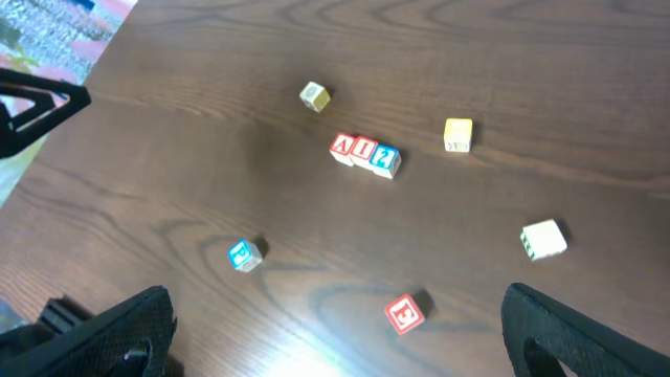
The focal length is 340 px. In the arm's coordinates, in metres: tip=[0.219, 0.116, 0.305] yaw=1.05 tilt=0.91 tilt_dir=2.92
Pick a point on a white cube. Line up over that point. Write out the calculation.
White cube: at (542, 240)
Going straight down, the gripper lands at: (437, 335)
Error right in the image ≈ 0.115 m
Error up in the image ≈ 0.087 m
Image right, in the arm's axes = (cos(yaw), sin(yaw)) = (cos(1.05), sin(1.05)) = (0.498, 0.867)
Image up, in the arm's axes = (-sin(yaw), cos(yaw)) = (-0.867, 0.498)
Move = error right × image right + error up × image up = 0.115 × (0.498, 0.867) + 0.087 × (-0.867, 0.498) = (-0.018, 0.143) m
Target = tip + move = (0.219, 0.116) + (-0.018, 0.143) = (0.201, 0.259) m
Distance to move = √((-0.018)² + 0.143²) = 0.144 m
Already lined up (within 0.02 m)? 0.144 ≥ 0.02, so no
